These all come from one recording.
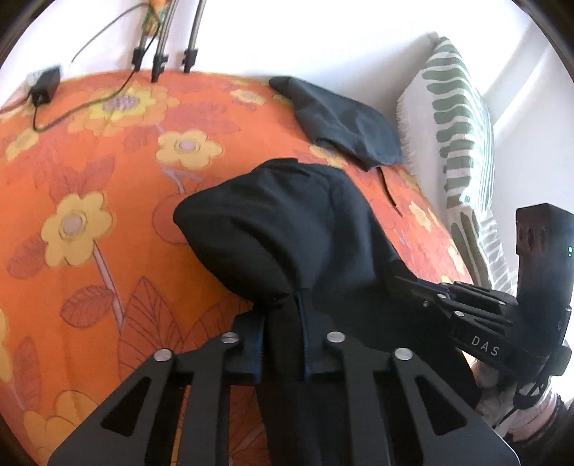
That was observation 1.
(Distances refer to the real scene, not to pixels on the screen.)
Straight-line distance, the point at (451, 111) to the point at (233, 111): 532 mm.
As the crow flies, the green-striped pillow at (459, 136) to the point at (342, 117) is 318 mm.
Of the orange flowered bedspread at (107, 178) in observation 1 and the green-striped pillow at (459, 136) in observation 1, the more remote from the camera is the green-striped pillow.
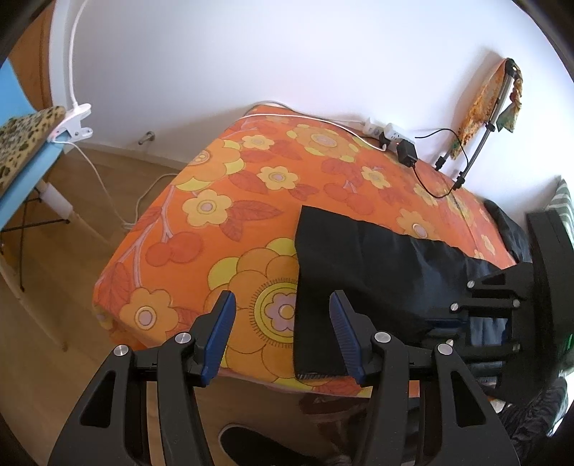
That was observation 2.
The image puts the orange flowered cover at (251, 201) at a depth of 287 mm.
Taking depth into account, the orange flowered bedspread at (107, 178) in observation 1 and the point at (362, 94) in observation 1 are 629 mm apart.
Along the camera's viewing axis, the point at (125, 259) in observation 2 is 198 mm out.
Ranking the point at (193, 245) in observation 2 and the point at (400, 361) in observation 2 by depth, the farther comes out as the point at (193, 245) in observation 2.
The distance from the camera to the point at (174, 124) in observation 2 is 682 mm.
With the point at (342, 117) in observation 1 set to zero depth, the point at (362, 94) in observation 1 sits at 139 mm.
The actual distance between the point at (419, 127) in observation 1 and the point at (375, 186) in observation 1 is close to 309 mm.
